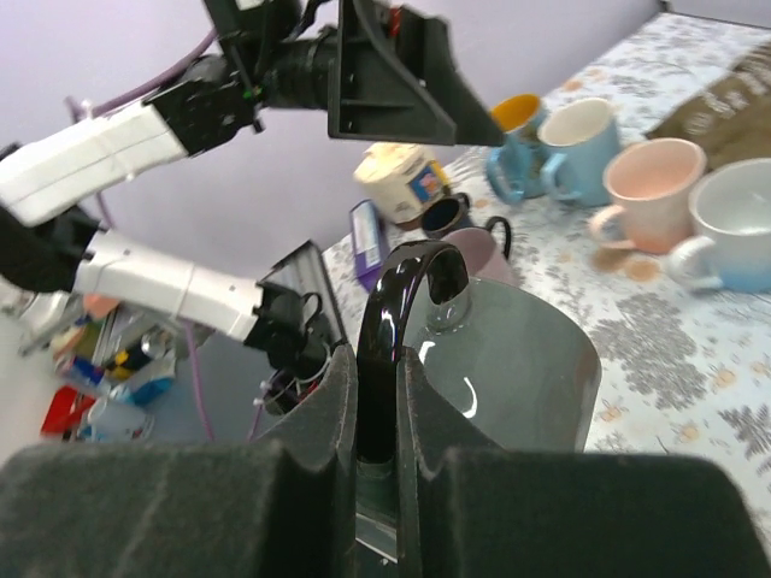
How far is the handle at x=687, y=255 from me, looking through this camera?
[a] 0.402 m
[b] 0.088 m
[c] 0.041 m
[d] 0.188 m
a
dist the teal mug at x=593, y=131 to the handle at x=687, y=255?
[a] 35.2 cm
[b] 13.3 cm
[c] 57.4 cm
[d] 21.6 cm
d
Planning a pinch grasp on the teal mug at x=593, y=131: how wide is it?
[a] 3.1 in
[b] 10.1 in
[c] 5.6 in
a
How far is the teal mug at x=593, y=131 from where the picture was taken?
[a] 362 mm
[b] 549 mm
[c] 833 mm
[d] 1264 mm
b
